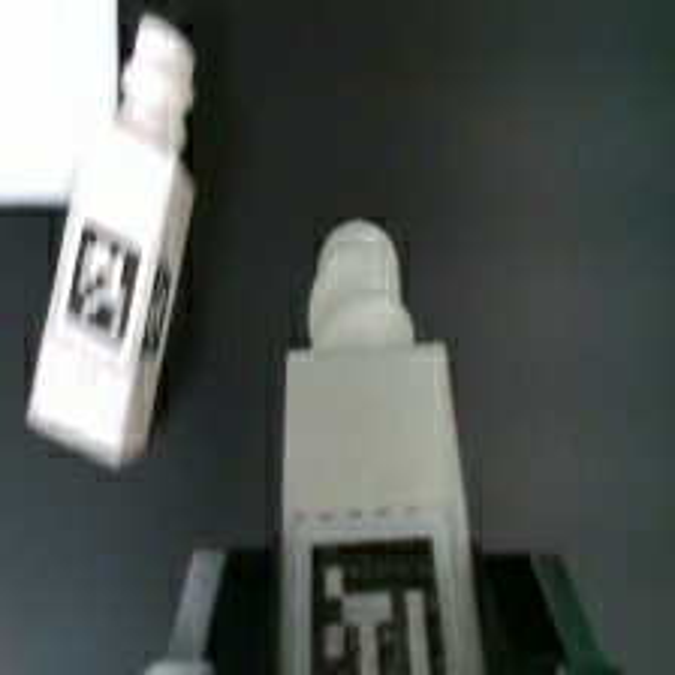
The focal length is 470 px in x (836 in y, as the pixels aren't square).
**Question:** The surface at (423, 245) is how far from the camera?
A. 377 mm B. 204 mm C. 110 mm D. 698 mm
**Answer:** B. 204 mm

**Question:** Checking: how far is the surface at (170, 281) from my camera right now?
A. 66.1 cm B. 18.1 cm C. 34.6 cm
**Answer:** B. 18.1 cm

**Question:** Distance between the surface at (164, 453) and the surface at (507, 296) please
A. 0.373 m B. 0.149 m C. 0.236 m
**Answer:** B. 0.149 m

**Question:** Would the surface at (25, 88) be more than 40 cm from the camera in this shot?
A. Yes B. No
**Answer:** B. No

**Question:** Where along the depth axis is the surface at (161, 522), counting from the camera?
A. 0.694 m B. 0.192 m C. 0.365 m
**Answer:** B. 0.192 m

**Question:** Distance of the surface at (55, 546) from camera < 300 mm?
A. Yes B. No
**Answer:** A. Yes

